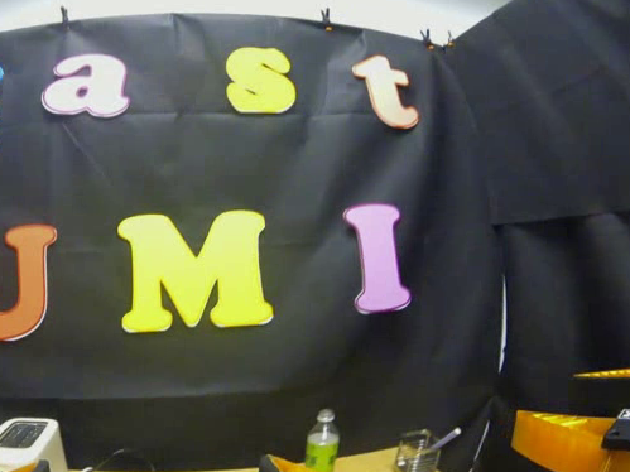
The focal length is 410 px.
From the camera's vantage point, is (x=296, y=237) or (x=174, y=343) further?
(x=296, y=237)

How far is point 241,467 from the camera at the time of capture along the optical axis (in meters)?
0.80

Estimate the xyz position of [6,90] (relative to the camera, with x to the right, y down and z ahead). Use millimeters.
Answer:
(-704, -461, 734)

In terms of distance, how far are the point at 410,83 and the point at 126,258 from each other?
0.97 m

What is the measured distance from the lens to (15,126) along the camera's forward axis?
0.73 m

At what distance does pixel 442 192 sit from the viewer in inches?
42.82

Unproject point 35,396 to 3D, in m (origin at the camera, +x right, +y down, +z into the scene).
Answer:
(-0.579, 0.394, 0.645)

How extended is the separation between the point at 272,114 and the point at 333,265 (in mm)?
433

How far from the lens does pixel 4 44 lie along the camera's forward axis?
741 mm

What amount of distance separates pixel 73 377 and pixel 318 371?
56.2 centimetres

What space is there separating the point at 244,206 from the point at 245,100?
12.16 inches

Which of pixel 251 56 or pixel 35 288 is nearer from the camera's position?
pixel 35 288

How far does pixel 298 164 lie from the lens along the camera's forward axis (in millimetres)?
955

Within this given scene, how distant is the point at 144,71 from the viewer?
33.86 inches

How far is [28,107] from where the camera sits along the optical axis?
29.50 inches

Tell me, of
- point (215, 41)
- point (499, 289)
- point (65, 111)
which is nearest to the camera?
point (65, 111)

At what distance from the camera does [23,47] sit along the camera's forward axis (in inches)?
29.87
